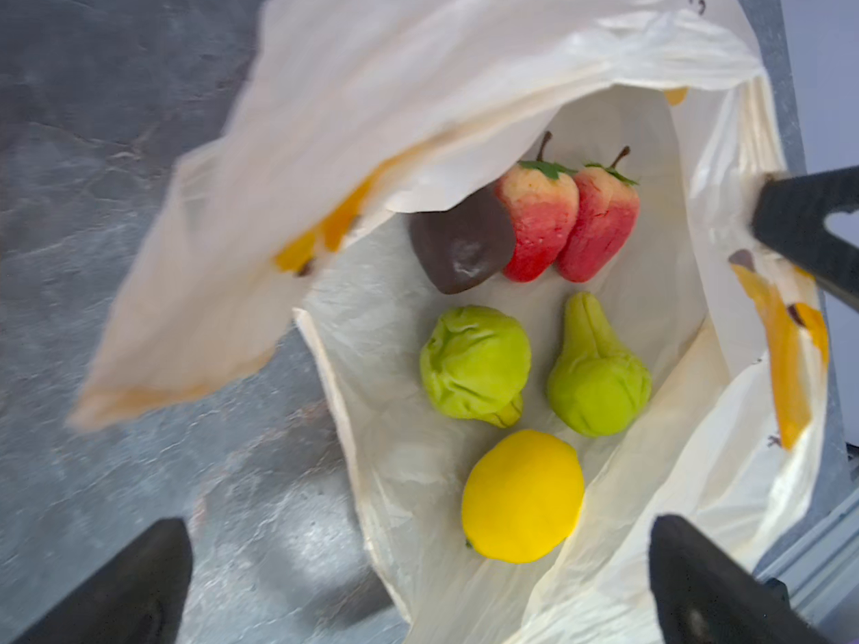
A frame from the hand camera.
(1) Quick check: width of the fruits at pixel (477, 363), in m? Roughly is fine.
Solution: 0.06m
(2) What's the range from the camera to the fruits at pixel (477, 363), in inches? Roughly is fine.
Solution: 10in
